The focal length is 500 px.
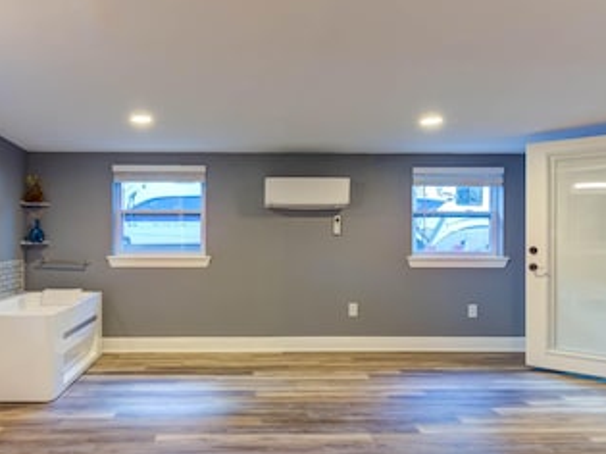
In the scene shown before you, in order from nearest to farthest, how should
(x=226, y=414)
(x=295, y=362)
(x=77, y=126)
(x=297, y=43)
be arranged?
(x=297, y=43) → (x=226, y=414) → (x=77, y=126) → (x=295, y=362)

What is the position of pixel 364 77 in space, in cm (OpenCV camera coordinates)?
(35, -89, 308)

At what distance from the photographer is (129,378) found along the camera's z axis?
13.1ft

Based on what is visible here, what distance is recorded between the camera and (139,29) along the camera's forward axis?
234 cm

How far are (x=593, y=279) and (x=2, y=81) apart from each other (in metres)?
4.63

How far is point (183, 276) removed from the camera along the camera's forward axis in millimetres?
5049

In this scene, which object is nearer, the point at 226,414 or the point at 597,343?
the point at 226,414

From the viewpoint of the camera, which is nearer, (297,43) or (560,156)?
(297,43)

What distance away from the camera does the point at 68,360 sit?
3819 millimetres

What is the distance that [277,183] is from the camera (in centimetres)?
498

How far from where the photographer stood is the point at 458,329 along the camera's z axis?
5.33 m

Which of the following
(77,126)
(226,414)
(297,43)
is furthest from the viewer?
(77,126)

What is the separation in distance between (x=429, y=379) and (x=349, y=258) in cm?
150

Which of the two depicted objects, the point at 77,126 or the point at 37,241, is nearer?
the point at 77,126

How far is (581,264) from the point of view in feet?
14.5

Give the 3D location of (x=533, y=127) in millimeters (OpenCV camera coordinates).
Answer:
(1852, -800, 4328)

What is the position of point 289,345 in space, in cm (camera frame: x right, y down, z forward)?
(-17, 122, 513)

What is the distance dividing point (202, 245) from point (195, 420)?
226cm

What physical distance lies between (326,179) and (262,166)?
2.20 feet

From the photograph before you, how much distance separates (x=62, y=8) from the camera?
6.92 ft

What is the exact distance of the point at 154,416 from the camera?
3.15 m

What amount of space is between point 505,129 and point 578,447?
250 centimetres

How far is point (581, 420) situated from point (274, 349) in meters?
2.72
